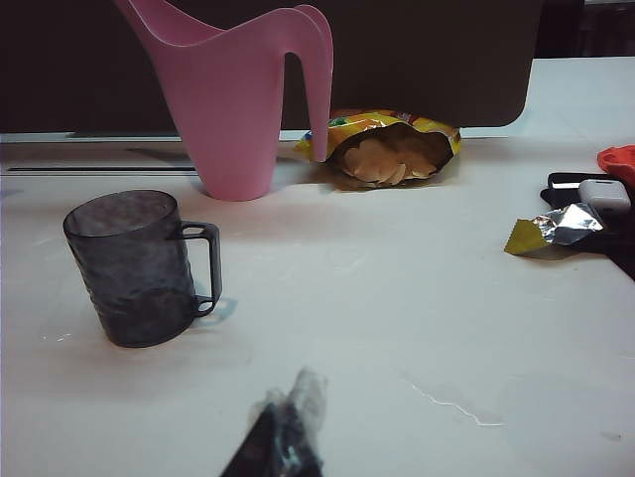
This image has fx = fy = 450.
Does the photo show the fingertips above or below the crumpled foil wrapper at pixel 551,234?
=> below
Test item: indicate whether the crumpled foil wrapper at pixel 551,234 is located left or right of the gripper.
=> right
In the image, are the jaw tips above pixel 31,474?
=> yes
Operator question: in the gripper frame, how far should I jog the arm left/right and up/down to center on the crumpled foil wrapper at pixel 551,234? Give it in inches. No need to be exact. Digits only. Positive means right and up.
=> (8, -5)
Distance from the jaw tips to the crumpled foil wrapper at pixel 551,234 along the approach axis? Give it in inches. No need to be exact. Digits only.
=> 12
